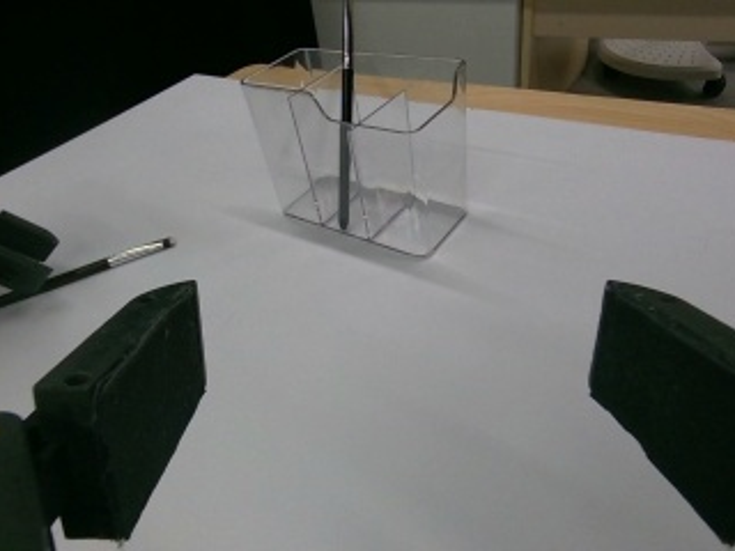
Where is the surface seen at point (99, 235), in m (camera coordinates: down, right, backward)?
(-0.032, -0.214, -0.391)

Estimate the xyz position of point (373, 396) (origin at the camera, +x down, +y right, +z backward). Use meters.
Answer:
(0.058, 0.003, -0.241)

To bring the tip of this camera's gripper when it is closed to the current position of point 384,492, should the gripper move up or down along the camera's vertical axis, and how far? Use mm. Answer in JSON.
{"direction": "down", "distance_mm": 83}

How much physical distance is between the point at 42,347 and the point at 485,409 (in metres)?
0.27

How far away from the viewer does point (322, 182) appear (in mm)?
318

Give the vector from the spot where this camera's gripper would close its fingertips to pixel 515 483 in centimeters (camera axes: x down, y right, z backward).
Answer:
(7.6, 5.4, -8.8)

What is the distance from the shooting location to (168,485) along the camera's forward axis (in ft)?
0.72

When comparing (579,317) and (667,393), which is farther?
(579,317)

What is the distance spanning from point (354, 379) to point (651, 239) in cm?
19.0

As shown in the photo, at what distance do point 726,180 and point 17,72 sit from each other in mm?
1403

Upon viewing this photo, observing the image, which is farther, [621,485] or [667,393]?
[621,485]

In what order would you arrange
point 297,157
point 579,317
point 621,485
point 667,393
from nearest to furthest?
point 667,393, point 621,485, point 579,317, point 297,157

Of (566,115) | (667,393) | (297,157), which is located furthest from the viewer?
(566,115)

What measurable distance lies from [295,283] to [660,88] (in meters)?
1.82

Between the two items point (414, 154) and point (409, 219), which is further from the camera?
point (409, 219)

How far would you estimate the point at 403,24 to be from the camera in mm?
1536

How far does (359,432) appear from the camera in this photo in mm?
227

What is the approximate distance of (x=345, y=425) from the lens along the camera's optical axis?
0.758ft

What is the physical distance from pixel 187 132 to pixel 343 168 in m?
0.30

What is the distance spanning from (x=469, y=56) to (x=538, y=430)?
1.49 metres

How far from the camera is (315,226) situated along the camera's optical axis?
0.35m

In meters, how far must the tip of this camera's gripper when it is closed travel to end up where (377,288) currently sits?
0.18

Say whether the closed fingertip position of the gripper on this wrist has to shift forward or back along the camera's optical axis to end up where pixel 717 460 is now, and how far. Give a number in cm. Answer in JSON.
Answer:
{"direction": "back", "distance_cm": 3.9}

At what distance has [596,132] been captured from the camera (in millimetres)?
393

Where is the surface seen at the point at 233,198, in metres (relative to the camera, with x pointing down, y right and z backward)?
(-0.062, -0.109, -0.403)

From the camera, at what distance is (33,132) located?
121.2 centimetres

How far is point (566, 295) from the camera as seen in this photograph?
0.888ft
